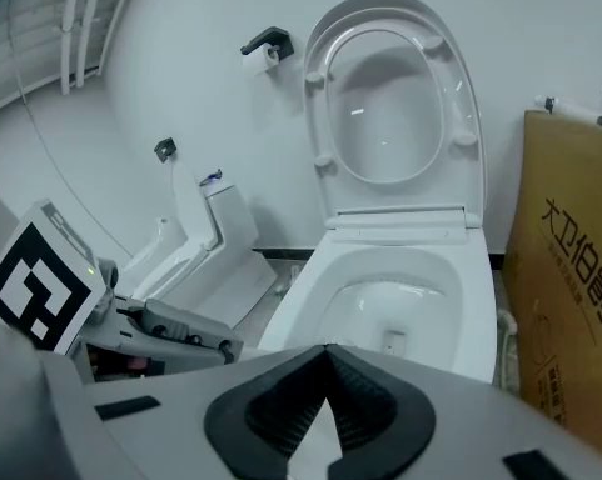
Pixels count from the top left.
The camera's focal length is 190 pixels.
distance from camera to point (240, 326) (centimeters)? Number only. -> 95.8
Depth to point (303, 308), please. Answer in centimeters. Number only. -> 32.8
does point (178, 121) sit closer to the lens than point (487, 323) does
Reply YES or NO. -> NO
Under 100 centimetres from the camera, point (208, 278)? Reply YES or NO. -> YES
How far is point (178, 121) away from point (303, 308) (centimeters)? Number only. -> 150.2
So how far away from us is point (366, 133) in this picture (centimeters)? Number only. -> 40.1
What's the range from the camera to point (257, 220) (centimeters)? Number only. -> 125.2
